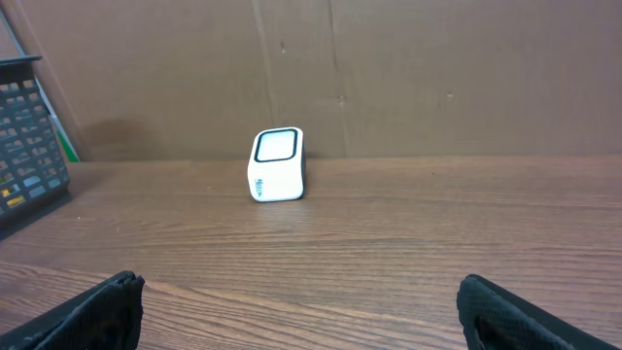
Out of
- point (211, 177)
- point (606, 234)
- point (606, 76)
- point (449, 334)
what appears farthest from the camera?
point (211, 177)

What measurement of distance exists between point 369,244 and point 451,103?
313mm

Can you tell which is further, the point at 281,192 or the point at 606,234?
the point at 281,192

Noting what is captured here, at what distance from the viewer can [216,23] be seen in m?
0.616

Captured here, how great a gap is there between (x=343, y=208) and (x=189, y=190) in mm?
322

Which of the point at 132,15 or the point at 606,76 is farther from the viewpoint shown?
the point at 132,15

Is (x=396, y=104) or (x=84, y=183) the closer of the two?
(x=396, y=104)

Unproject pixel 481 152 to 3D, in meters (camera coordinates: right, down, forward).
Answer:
(0.314, -0.039, 0.568)

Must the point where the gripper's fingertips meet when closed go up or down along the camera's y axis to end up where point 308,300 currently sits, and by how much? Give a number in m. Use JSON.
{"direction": "down", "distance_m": 0.097}

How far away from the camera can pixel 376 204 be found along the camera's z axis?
47.4 centimetres

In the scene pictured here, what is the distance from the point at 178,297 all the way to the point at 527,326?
0.368 m

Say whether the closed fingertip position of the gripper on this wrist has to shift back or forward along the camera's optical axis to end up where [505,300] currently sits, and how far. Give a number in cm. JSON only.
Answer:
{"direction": "back", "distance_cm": 2.0}

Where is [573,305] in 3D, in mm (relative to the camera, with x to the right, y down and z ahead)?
(236, 117, 277)

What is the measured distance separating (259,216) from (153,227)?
17.7 centimetres

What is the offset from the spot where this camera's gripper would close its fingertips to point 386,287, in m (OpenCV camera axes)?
(0.082, 0.084, 0.233)

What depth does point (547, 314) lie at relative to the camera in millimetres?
69

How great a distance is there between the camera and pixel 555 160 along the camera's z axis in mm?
512

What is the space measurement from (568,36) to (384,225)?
0.390 meters

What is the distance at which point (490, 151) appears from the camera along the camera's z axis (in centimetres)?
56.3

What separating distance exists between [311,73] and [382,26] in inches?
5.91

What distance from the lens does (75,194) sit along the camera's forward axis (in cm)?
68.2

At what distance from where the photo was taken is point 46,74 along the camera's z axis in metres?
0.845

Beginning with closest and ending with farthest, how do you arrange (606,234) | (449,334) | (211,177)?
(449,334)
(606,234)
(211,177)

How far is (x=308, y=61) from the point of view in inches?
23.28

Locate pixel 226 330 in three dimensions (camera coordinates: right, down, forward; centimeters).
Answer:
(-8.0, 15.4, 30.9)

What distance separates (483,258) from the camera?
0.344m

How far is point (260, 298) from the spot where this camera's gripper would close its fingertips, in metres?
0.269
